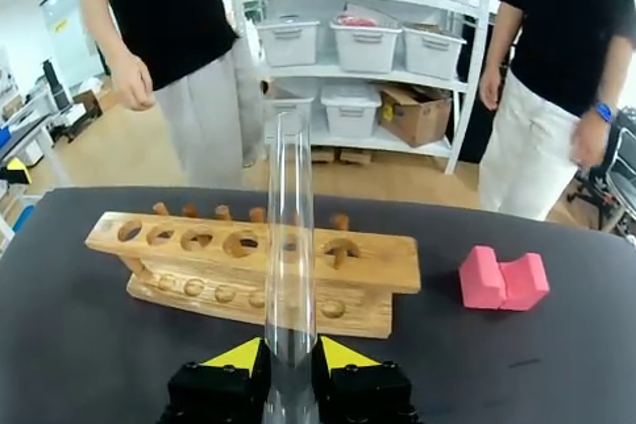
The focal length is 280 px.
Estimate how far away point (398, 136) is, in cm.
142.3
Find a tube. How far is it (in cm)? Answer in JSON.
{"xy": [287, 196], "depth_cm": 12.3}
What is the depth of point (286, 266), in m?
0.108
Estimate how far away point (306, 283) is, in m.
0.109
